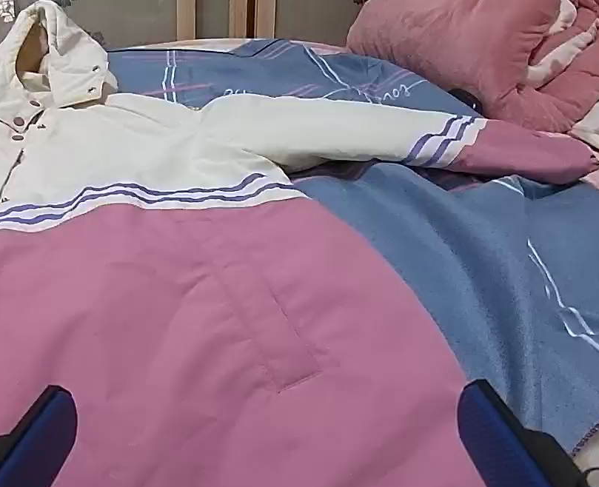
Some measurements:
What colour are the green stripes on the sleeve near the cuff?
purple
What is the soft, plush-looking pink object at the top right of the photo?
a pillow or cushion
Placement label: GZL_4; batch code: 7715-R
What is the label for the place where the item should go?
GZL_4
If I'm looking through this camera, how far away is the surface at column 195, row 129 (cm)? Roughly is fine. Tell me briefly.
Looks like 46 cm.
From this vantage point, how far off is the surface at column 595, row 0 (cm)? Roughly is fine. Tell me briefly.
I'd estimate 74 cm.
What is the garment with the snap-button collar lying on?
a blue blanket with white lines
